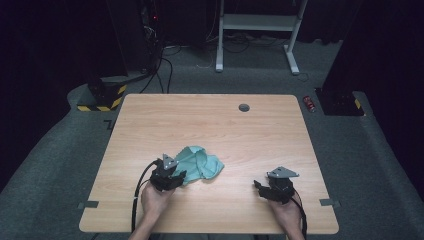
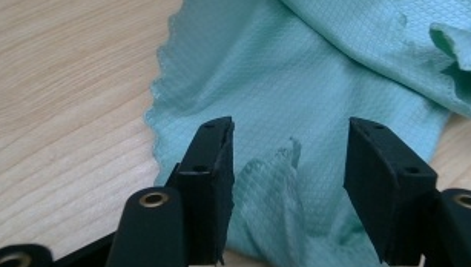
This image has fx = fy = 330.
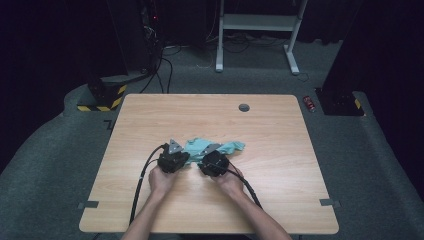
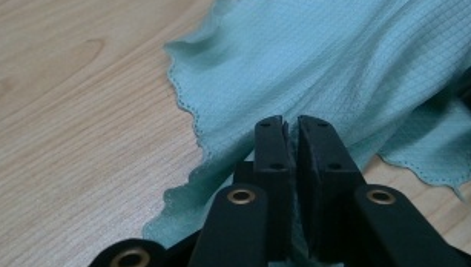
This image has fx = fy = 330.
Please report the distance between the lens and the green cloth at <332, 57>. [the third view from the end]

15.7 cm

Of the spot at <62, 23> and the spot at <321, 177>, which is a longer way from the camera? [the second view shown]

the spot at <62, 23>

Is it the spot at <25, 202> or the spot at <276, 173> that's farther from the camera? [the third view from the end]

the spot at <25, 202>

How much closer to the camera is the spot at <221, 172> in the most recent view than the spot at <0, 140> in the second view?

5.1 cm

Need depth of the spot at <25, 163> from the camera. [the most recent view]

12.8 cm

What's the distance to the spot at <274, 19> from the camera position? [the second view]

16.7 cm

